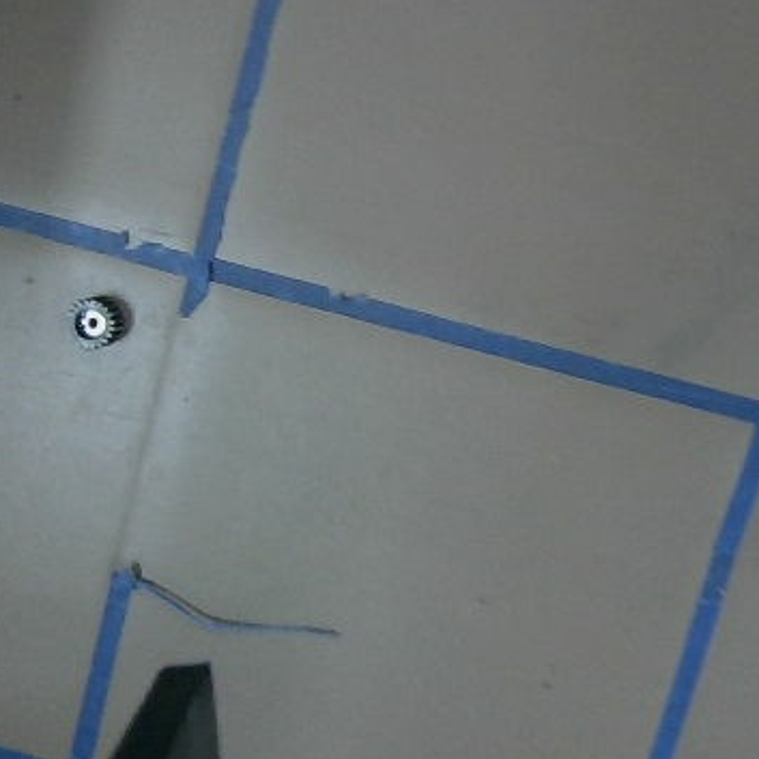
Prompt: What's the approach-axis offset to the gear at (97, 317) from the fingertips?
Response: 267 mm

